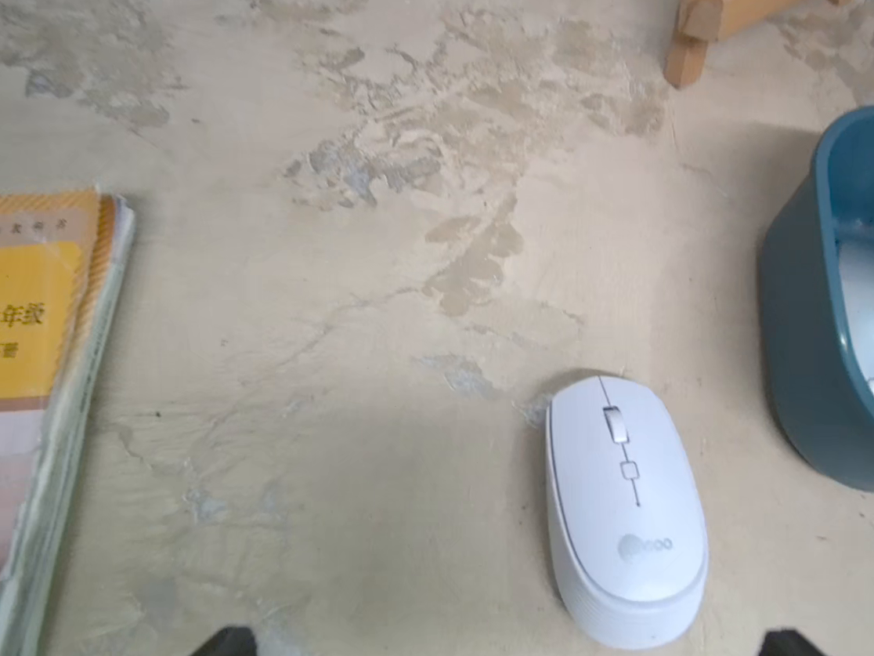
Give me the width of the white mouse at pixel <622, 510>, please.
Approx. 5.8 centimeters.
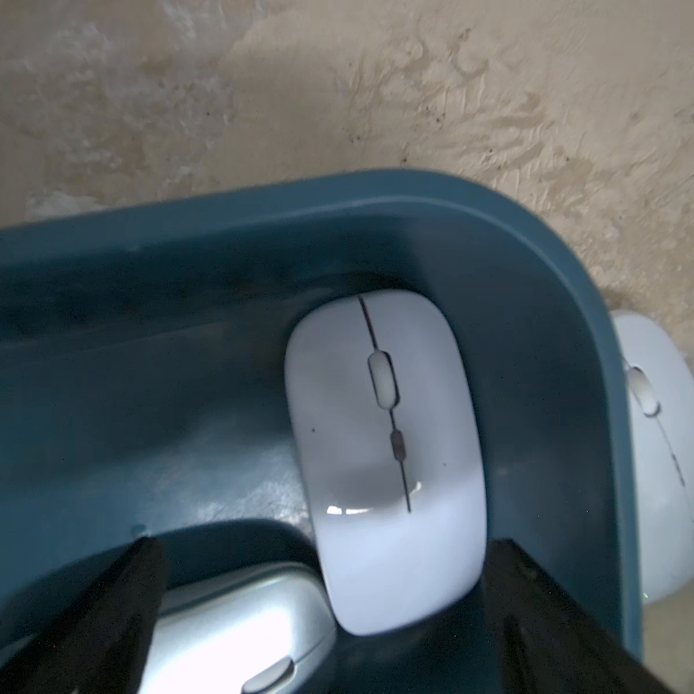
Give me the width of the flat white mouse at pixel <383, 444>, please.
Approx. 5.3 centimeters.
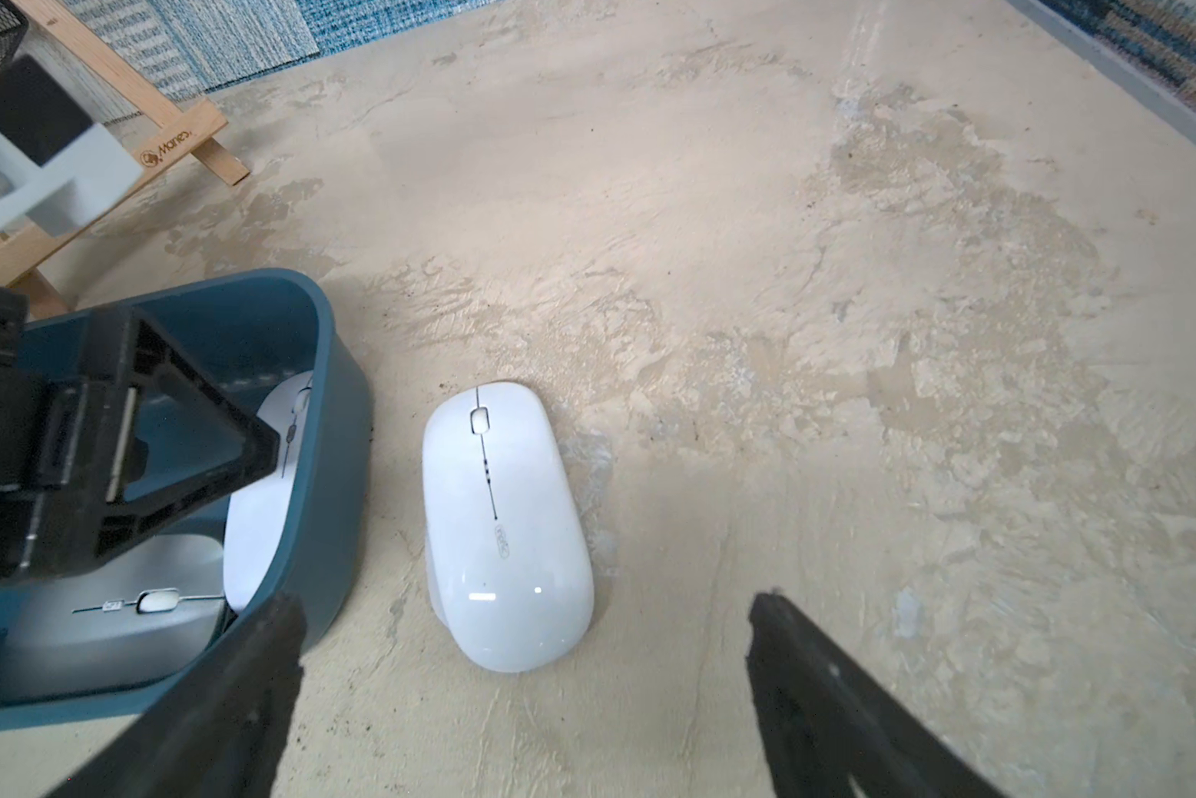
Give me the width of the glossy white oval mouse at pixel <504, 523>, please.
Approx. 6.0 centimeters.
